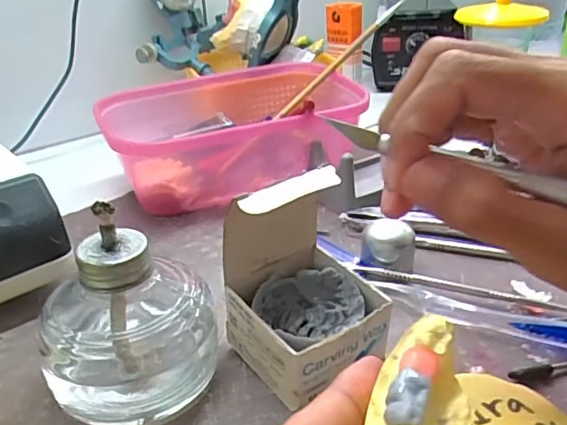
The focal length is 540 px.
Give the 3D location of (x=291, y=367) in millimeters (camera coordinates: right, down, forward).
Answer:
(3, 61, 213)

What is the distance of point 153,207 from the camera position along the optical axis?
38.2 cm

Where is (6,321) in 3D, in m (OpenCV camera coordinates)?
(-0.148, 0.058, 0.289)

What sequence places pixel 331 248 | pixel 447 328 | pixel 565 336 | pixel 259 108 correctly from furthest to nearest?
pixel 259 108
pixel 331 248
pixel 565 336
pixel 447 328

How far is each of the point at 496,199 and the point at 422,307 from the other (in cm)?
12.3

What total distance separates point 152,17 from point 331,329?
0.413 metres

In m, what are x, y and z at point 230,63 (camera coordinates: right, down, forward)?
(-0.056, -0.157, 0.570)

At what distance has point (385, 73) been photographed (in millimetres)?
628

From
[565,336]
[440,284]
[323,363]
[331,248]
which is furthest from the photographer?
[331,248]

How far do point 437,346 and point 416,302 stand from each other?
0.428ft

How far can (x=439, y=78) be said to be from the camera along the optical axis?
16.9 centimetres

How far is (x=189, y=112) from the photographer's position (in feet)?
1.482

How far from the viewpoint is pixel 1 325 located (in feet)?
0.941

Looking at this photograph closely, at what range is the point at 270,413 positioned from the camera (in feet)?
0.740

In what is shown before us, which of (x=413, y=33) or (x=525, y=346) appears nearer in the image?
(x=525, y=346)

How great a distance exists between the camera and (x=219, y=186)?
1.315 ft

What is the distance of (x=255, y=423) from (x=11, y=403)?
0.361 feet

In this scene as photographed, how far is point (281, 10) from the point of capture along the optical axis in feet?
1.591

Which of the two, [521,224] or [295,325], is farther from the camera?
[295,325]

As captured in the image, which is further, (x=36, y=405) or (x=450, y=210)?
(x=36, y=405)

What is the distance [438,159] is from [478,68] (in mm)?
30

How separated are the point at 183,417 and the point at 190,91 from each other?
0.288m

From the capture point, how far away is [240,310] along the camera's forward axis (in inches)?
9.23
